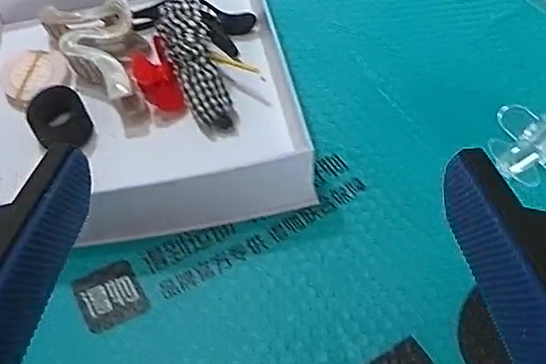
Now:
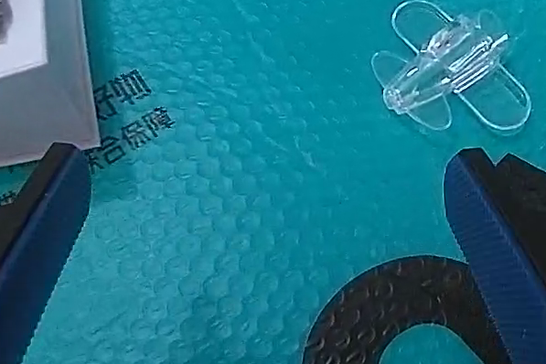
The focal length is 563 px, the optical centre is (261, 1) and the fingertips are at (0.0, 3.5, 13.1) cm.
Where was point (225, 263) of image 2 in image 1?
[409, 270]
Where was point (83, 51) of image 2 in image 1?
[302, 142]
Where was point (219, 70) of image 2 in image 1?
[391, 153]
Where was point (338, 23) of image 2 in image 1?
[465, 120]
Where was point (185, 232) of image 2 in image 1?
[382, 253]
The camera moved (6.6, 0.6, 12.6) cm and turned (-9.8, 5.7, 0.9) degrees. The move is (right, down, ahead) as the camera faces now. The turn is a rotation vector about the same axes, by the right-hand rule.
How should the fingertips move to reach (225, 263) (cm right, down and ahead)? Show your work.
Match in image 1: (409, 270)
Lens distortion: too large to triangulate
Depth by eye ≈ 18.1 cm
Right of the camera ≈ -1.3 cm
Down from the camera ≈ 9.2 cm
From the fingertips = (right, down, depth) − fingertips = (-1.3, 9.2, 18.1) − (0.0, 3.5, 13.1) = (-1.3, 5.7, 5.0) cm
Between the fingers? no
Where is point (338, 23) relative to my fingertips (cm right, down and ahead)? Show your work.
Match in image 1: (465, 120)
Lens distortion: too large to triangulate
Depth by eye ≈ 24.6 cm
Right of the camera = (x − centre x) × depth / focal length = (338 − 261) × 24.6 / 563 = 3.4 cm
Down from the camera = (y − centre y) × depth / focal length = (23 − 1) × 24.6 / 563 = 1.0 cm
From the fingertips = (right, down, depth) − fingertips = (3.4, 1.0, 24.6) − (0.0, 3.5, 13.1) = (3.4, -2.5, 11.5) cm
Between the fingers? no
